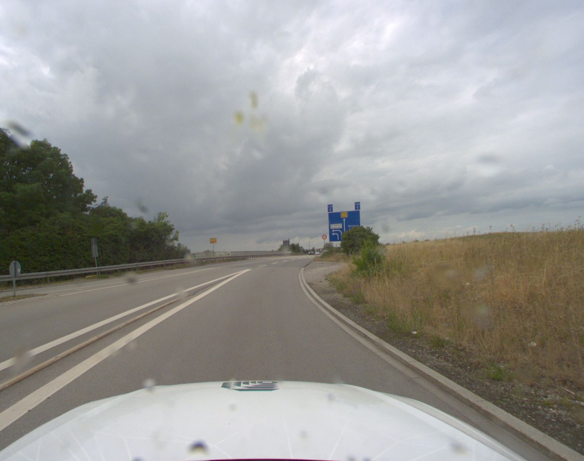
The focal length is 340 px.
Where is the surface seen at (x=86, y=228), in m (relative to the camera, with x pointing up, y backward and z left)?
(0.21, -28.17, 18.29)

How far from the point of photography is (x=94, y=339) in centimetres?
560

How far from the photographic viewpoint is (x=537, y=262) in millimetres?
7692

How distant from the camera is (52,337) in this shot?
230 inches

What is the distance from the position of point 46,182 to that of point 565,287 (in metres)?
36.1

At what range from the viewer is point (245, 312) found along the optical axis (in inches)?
341

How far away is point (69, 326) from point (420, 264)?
9798mm

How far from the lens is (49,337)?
230 inches

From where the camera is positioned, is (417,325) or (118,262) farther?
(118,262)

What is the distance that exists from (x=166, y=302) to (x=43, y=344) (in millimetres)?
5242

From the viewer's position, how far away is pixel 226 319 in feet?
25.4

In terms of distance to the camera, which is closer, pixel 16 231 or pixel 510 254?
pixel 510 254

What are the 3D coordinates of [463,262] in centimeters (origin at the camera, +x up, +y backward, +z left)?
(-89, -992, -449)

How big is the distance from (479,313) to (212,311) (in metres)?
5.95

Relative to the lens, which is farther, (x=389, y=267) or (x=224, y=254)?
(x=224, y=254)

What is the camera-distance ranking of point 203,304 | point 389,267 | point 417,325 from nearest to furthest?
point 417,325 → point 203,304 → point 389,267

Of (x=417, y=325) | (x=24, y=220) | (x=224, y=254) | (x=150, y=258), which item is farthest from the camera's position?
(x=224, y=254)

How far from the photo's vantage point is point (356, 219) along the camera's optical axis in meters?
41.0

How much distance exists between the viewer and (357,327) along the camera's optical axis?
672 cm

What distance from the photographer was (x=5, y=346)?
5.20 m

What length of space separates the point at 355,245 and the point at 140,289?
21897 mm

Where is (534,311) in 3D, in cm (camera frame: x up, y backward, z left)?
(-120, -551, -348)

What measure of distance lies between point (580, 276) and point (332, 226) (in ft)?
118
